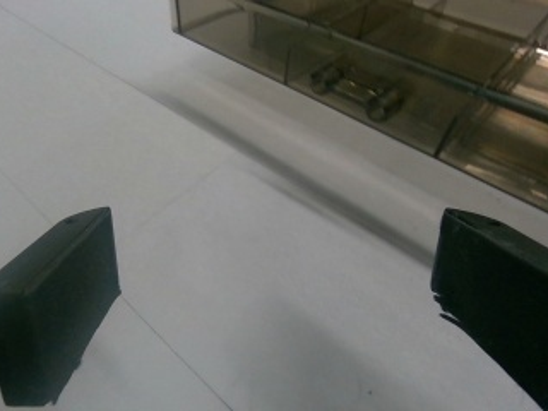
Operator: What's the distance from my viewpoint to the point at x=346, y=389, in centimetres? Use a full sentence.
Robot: The z-distance from the camera to the point at x=346, y=389 is 13.2cm.
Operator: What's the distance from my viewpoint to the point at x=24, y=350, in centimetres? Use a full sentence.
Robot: The z-distance from the camera to the point at x=24, y=350 is 5.8cm.
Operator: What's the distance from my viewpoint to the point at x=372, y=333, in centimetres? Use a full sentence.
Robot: The z-distance from the camera to the point at x=372, y=333 is 14.6cm.
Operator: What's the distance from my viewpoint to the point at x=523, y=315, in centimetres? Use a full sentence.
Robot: The z-distance from the camera to the point at x=523, y=315 is 7.3cm.
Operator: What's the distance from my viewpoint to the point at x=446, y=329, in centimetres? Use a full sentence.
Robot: The z-distance from the camera to the point at x=446, y=329 is 14.9cm.
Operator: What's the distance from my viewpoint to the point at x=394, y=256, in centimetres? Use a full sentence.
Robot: The z-distance from the camera to the point at x=394, y=256 is 16.9cm.
